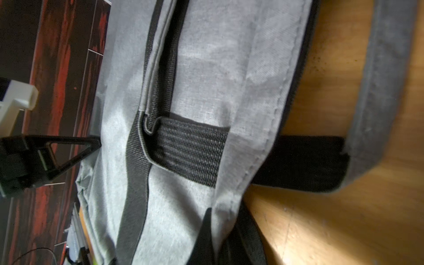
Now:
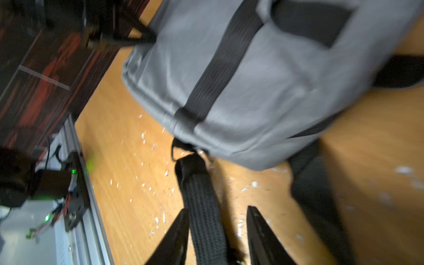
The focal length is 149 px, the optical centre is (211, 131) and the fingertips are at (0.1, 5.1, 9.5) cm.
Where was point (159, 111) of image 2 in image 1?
[99, 257]
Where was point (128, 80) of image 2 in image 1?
[83, 200]
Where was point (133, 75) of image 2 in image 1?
[86, 195]
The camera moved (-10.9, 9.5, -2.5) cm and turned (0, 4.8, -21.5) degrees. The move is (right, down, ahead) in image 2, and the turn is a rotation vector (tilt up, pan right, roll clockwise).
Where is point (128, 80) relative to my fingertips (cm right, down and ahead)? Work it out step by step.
Match in image 1: (83, 200)
Lens distortion: small
With the camera's turn undone = (83, 200) rotated by (0, -4.8, 21.5) degrees = (41, 147)
Parallax in x = 41 − 128 = -87 px
Pixels from centre = 41 − 211 = -170 px
Depth = (focal length × move right − pixels from centre × move ahead) / parallax = (149 × (-10.9) − (-170) × (-2.5)) / (-87) = (-1624.1 − 425) / (-87) = -2049.1 / (-87) = 23.6 cm
Right of the camera ≈ -13.3 cm
Down from the camera ≈ -7.6 cm
Offset = (right, down, depth) − fingertips = (-13.3, -7.6, 23.6) − (0.1, 5.1, 9.5) = (-13.4, -12.7, 14.1) cm
Is that point where the fingertips would close? no
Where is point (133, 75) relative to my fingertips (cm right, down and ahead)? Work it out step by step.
Match in image 1: (86, 195)
Lens distortion: small
With the camera's turn undone = (86, 195) rotated by (0, -4.8, 21.5) degrees = (47, 143)
Parallax in x = 47 − 133 = -86 px
Pixels from centre = 47 − 211 = -164 px
Depth = (focal length × move right − pixels from centre × move ahead) / parallax = (149 × (-10.9) − (-164) × (-2.5)) / (-86) = (-1624.1 − 410) / (-86) = -2034.1 / (-86) = 23.7 cm
Right of the camera ≈ -12.5 cm
Down from the camera ≈ -8.4 cm
Offset = (right, down, depth) − fingertips = (-12.5, -8.4, 23.7) − (0.1, 5.1, 9.5) = (-12.6, -13.5, 14.2) cm
Is that point where the fingertips would close? no
